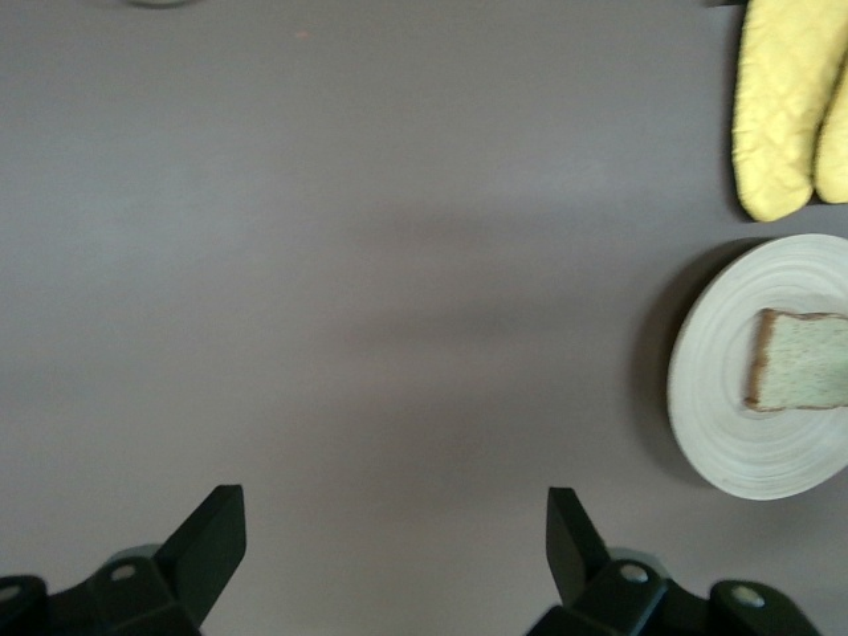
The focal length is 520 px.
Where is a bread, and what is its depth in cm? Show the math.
Position in the image: (799, 367)
Edge pixels: (796, 314), (796, 408)
Size in the image = 408 - 314 = 94 px
Real size ~ 10.9 cm
Distance = focal length * real size / size in the image = 520 * 10.9 / 94 = 60.3 cm
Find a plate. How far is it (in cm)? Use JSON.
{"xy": [755, 456], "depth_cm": 58.9}
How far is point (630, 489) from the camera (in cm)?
59.5
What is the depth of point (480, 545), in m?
0.568
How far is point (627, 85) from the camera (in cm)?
50.4
